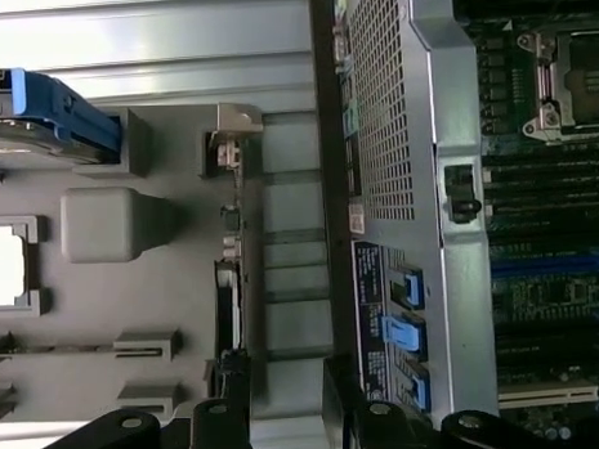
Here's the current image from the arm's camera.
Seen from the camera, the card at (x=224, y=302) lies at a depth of 261 millimetres.
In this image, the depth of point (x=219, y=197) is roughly 331 millimetres.
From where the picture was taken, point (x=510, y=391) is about 329 millimetres away.
